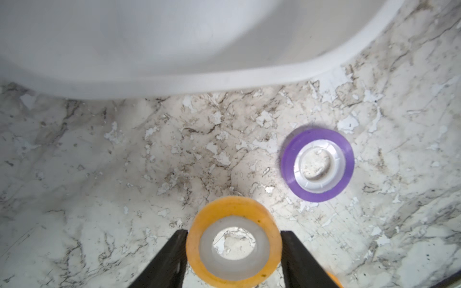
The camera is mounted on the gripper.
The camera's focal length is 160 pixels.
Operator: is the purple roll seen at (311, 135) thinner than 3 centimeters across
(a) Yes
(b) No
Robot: b
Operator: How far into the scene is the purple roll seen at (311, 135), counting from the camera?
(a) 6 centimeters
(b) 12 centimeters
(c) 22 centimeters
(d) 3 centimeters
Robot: b
